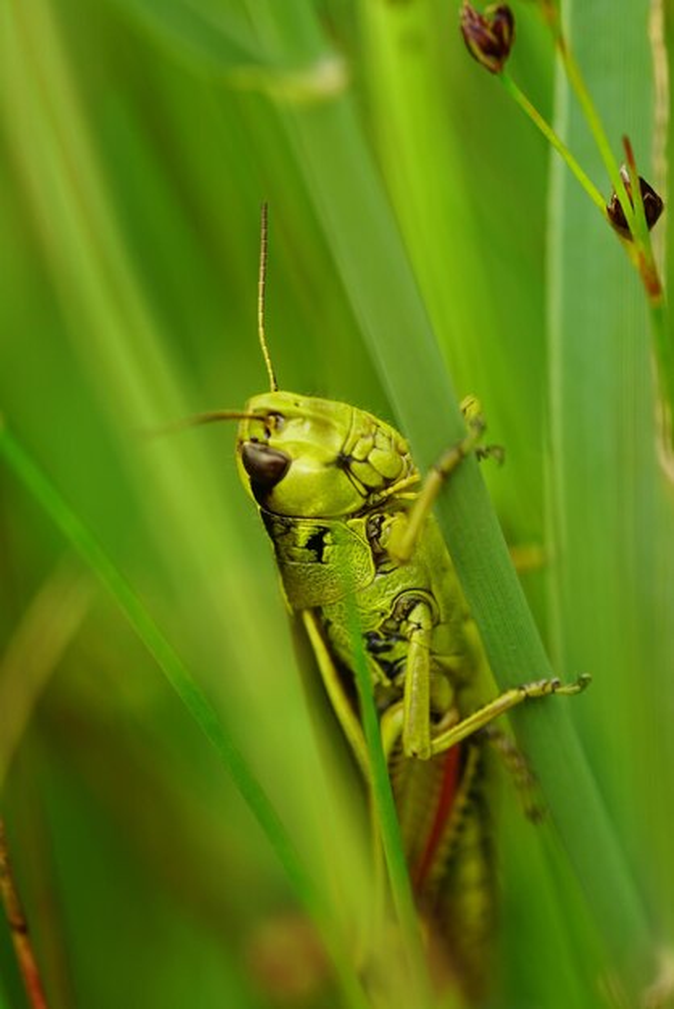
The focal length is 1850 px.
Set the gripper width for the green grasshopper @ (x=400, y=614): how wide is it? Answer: approx. 0.2 inches
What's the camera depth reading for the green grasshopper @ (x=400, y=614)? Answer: approx. 2.9 inches
